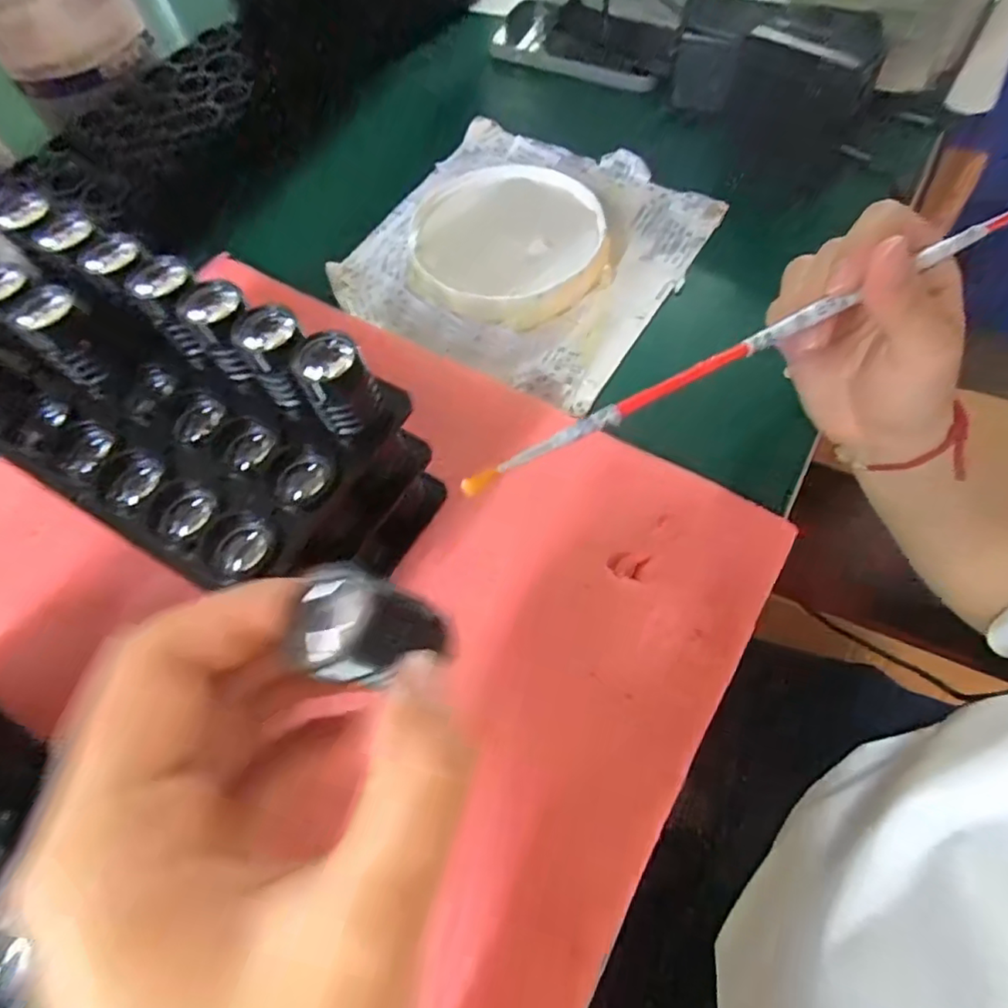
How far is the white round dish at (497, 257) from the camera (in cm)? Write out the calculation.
Edge pixels: (408, 247), (609, 247)
Real size ≈ 12.5 cm
Size in the image = 609 − 408 = 201 px
Focal length ≈ 590 px
Depth = focal length × real size ÷ size in the image = 590 × 12.5 ÷ 201 = 36.7 cm
